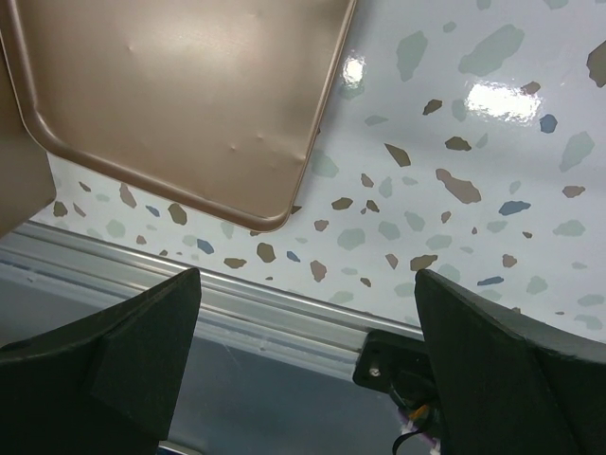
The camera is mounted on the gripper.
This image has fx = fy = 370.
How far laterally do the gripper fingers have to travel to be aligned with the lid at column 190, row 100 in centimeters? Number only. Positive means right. -6.9
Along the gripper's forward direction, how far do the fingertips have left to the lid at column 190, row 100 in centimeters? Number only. 11.6
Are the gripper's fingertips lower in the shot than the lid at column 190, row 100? yes
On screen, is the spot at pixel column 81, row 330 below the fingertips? yes
